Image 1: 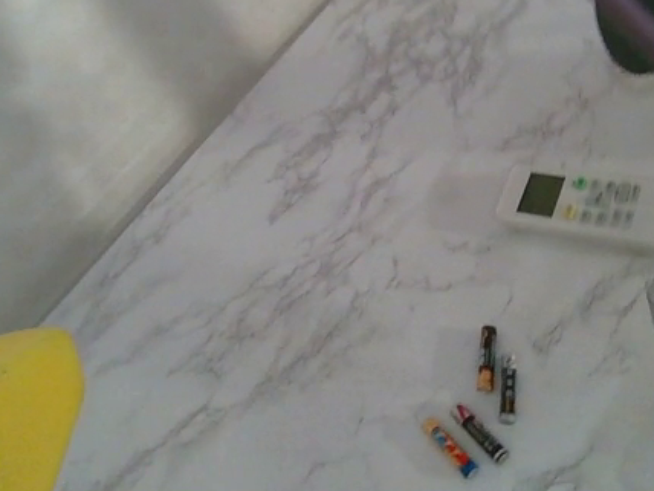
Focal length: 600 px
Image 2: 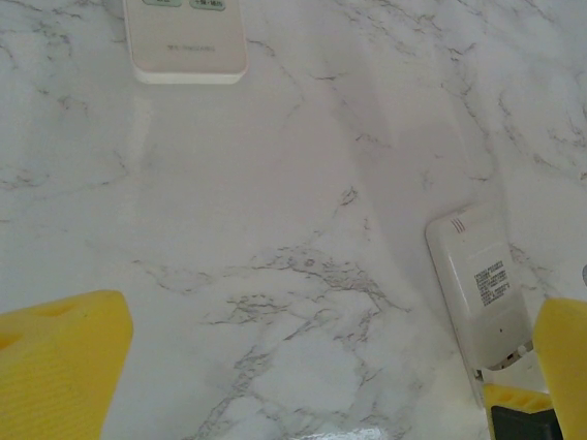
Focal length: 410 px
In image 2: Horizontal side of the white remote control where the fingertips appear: right
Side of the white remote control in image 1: right.
